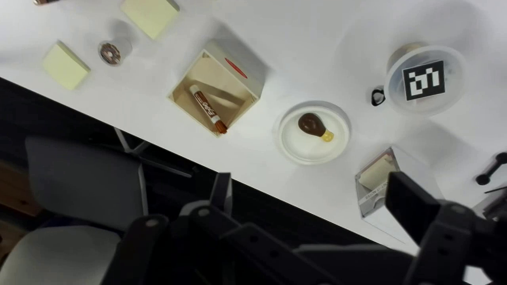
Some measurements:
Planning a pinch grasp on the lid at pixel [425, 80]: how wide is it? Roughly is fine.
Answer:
about 12 centimeters
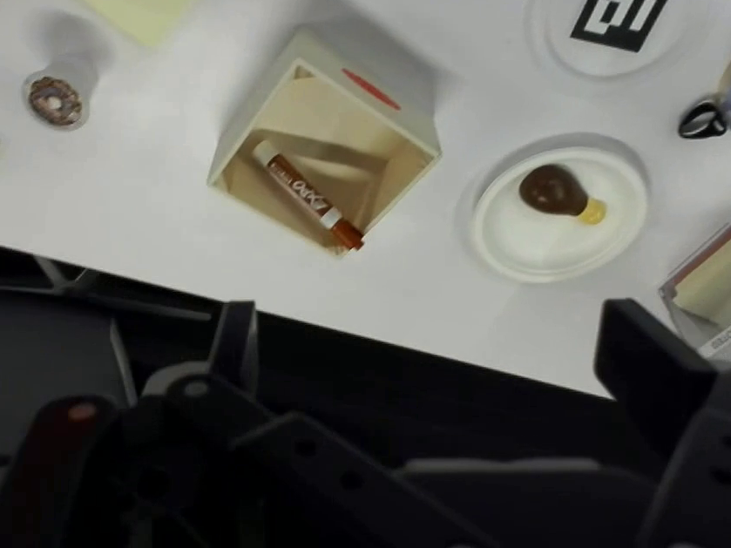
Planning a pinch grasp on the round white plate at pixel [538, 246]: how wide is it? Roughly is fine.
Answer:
about 15 centimeters
